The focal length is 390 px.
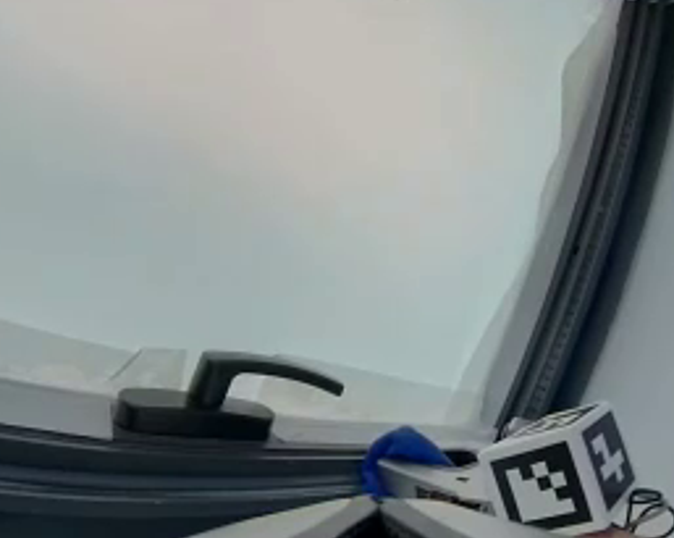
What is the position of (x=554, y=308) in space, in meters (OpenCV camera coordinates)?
(0.277, 0.048, 0.459)

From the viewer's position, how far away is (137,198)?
0.825 ft

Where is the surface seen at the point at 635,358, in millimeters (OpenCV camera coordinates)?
(373, 108, 408)

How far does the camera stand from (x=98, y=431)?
8.81 inches

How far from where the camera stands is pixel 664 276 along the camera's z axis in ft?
1.331

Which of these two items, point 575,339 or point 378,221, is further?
point 575,339

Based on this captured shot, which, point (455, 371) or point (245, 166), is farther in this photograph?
point (455, 371)

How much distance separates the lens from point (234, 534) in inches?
3.23

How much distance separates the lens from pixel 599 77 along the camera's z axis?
463 mm

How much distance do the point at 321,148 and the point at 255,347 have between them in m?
0.168

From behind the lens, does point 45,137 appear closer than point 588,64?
Yes

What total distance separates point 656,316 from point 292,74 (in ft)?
1.606

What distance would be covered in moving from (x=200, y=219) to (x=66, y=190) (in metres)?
0.090

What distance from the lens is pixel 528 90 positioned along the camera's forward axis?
41.5cm

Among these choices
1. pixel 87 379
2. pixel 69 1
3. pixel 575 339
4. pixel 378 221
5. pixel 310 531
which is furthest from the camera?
pixel 575 339

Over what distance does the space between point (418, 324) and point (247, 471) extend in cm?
22.3

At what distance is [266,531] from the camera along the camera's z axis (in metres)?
0.083

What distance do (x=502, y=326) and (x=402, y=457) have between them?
0.242m

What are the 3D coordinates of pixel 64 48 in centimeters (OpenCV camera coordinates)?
(-16.9, -13.7, 20.8)

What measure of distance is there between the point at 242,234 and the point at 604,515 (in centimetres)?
30.2

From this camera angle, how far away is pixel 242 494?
0.823 ft

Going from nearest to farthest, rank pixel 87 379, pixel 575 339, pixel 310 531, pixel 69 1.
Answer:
pixel 310 531 → pixel 69 1 → pixel 87 379 → pixel 575 339

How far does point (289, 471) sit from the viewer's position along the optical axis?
0.286 metres
